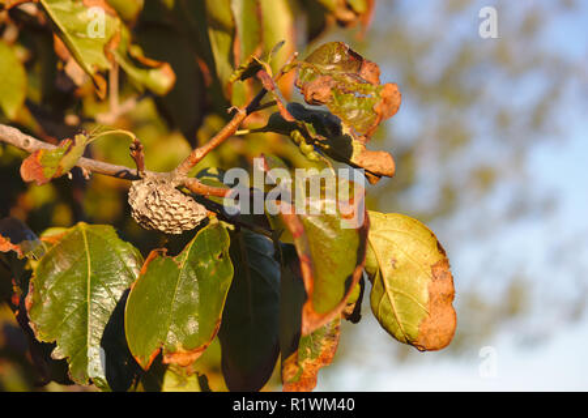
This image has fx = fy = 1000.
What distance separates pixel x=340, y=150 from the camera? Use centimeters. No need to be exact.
46
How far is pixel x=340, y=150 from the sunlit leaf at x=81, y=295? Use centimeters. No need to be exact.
15
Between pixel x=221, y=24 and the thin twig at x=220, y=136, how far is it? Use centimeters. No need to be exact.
17
